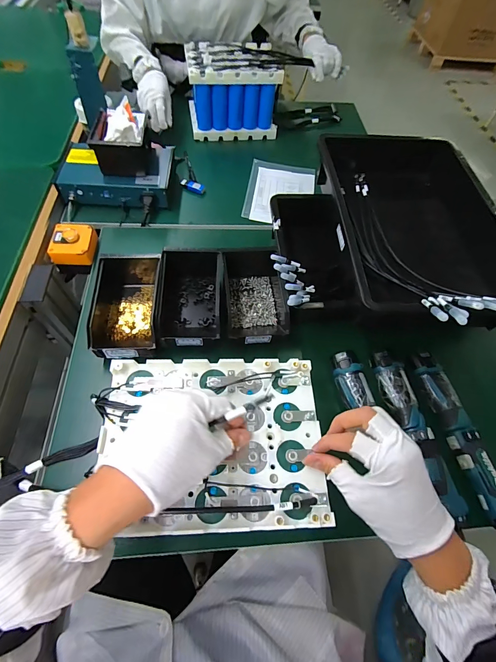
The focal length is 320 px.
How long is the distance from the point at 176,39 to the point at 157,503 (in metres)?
1.105

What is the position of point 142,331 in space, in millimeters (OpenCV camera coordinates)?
(-186, 0, 562)

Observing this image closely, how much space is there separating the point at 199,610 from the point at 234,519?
23.2 centimetres

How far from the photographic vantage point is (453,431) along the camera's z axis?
0.483 m

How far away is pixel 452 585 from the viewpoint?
0.266 metres

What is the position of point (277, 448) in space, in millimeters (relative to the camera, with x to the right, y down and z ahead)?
(32, 127, 344)

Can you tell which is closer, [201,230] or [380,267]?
[380,267]

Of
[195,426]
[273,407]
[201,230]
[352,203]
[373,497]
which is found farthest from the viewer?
[201,230]

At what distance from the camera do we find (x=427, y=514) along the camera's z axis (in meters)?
0.273

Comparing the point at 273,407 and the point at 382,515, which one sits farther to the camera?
the point at 273,407

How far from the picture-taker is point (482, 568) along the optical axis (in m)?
0.280

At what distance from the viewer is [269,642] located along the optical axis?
0.396 metres

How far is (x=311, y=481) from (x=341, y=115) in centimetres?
108.7

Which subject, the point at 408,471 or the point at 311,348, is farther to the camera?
the point at 311,348

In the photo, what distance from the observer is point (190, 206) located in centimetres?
74.0

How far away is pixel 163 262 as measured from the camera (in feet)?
1.824

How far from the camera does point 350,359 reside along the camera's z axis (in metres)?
0.528

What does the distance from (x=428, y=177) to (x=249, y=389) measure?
0.648 metres

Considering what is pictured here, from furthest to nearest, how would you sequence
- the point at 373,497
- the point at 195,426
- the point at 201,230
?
the point at 201,230, the point at 373,497, the point at 195,426

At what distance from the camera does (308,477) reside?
33.0 cm

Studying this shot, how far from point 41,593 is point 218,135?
3.216 feet

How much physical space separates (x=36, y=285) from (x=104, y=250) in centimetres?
14.3

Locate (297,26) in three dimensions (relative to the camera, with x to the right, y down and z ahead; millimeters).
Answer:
(140, -866, 903)
